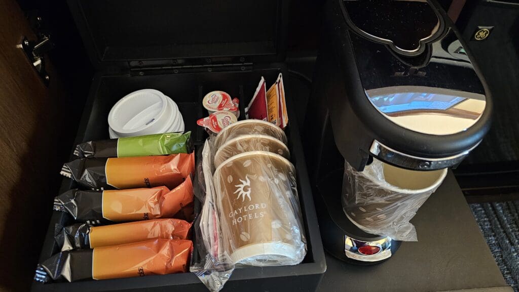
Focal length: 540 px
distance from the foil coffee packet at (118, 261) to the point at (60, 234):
6.4 centimeters
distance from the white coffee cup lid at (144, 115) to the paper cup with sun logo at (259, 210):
20.9 centimeters
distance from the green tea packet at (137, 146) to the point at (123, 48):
12.5 centimeters
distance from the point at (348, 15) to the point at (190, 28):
20.0 centimeters
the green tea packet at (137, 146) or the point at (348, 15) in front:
The point at (348, 15)
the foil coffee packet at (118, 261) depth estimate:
48.3 centimeters
